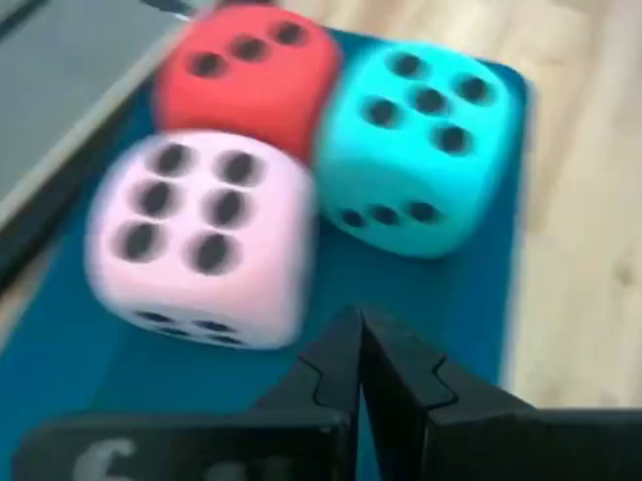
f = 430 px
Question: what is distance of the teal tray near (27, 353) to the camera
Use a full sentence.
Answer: From the look of it, the teal tray near (27, 353) is 16.9 cm from the camera.

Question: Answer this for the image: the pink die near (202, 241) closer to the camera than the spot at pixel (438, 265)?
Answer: yes

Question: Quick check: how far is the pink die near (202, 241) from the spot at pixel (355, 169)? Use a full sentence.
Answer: Going straight from the pink die near (202, 241) to the spot at pixel (355, 169) covers 7.4 cm.

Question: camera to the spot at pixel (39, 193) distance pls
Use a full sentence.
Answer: From the lens, the spot at pixel (39, 193) is about 25.0 cm away.

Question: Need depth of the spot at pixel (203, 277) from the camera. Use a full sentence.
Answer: From the lens, the spot at pixel (203, 277) is about 16.0 cm away.

